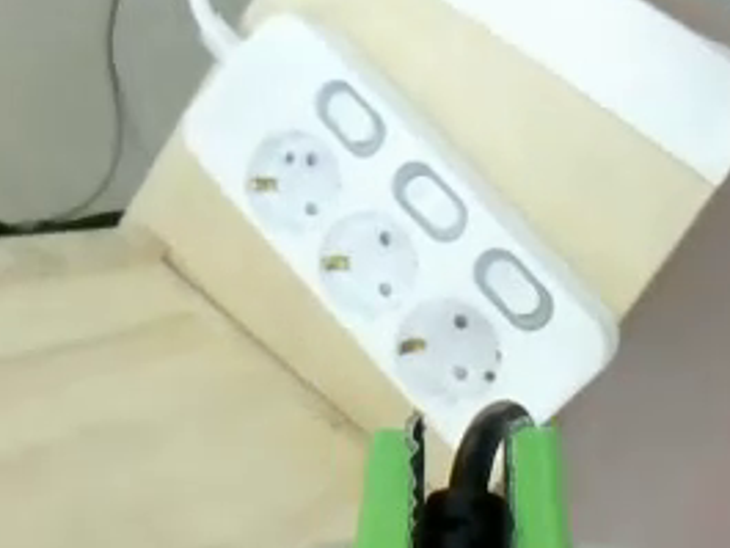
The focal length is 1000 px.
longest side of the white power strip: 18 centimetres
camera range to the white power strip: 35 centimetres
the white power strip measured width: 7 centimetres
